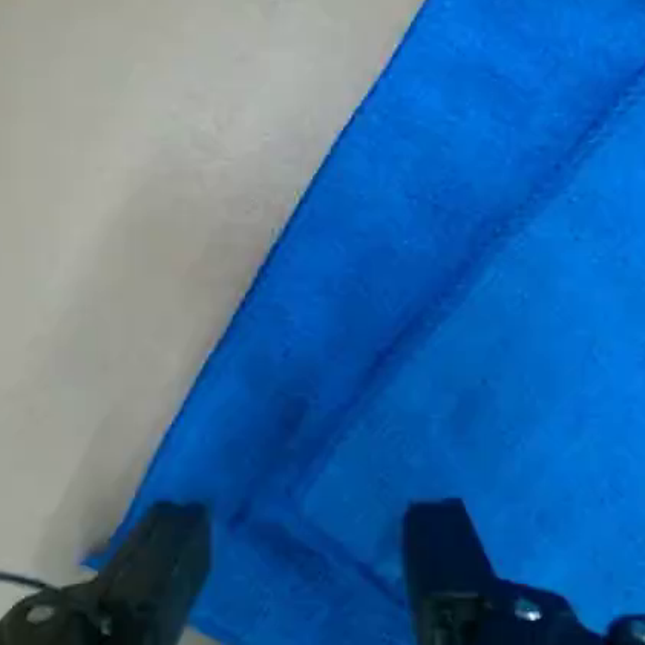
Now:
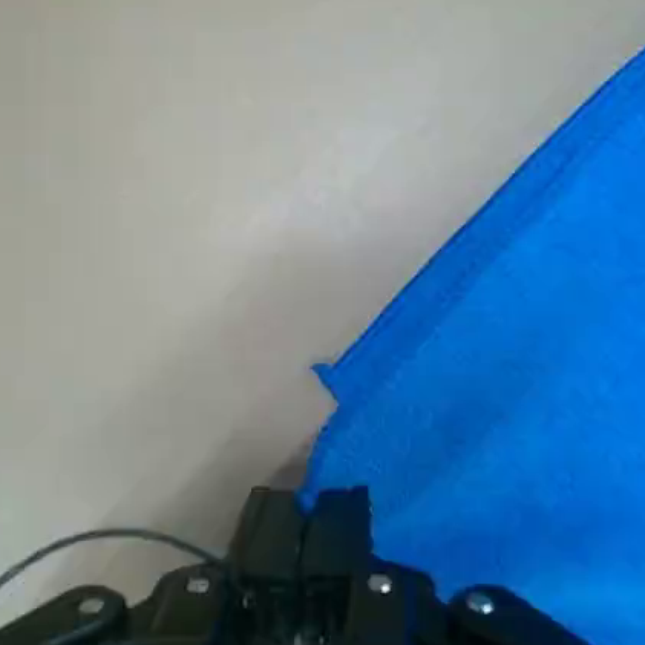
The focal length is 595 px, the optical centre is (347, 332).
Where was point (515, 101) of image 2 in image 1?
[235, 187]
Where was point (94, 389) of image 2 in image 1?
out of view
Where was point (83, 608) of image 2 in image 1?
on the gripper
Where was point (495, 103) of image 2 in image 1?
[211, 194]
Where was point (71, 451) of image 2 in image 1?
out of view
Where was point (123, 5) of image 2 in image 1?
out of view
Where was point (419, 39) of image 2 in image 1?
[92, 137]
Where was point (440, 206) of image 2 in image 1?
[179, 334]
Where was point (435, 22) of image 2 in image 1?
[107, 111]
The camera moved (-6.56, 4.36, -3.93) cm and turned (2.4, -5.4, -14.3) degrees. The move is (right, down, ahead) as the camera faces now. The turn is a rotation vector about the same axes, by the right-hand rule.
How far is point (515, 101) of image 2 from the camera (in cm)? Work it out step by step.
Same point in image 1: (235, 187)
Lens distortion: small
With the camera's turn undone = (235, 187) rotated by (-2.4, 5.4, 14.3) degrees = (328, 199)
Disparity in x = 328 − 515 = -187 px
Pixels from centre = 328 − 347 = -19 px
Depth = (focal length × move right − pixels from centre × move ahead) / disparity = (595 × (-6.56) − (-19) × (-3.93)) / (-187) = (-3903.2 − 74.67) / (-187) = -3977.87 / (-187) = 21.3 cm
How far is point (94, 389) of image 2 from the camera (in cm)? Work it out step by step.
Same point in image 1: out of view, so can't triangulate
Depth by eye ≈ 22.3 cm
